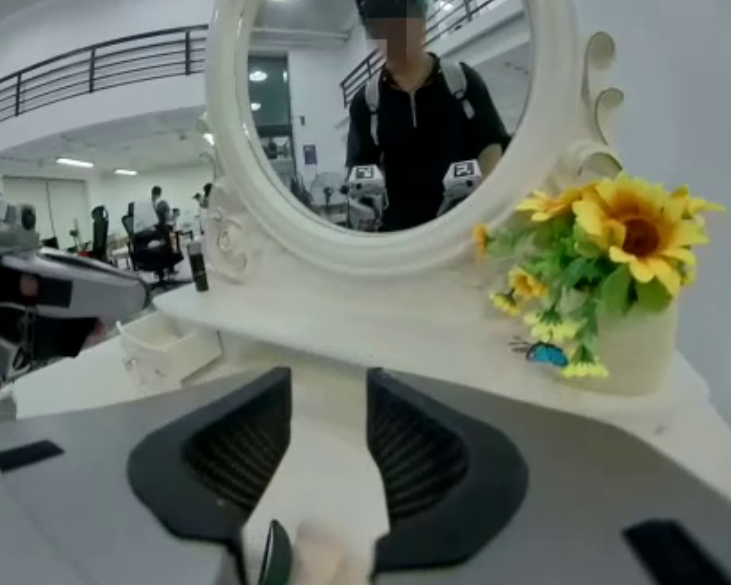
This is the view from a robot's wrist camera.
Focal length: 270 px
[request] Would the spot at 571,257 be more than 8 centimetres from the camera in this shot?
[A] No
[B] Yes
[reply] [B]
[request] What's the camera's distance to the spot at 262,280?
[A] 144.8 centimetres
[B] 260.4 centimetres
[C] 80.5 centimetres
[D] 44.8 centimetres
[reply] [D]
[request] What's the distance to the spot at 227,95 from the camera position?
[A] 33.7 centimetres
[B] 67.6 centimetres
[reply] [A]
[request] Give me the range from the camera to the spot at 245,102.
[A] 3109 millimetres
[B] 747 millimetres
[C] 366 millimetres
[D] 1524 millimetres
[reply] [C]
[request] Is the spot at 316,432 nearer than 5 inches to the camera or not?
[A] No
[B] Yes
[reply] [A]
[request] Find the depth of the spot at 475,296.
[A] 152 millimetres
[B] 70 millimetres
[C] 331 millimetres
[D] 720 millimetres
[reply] [C]
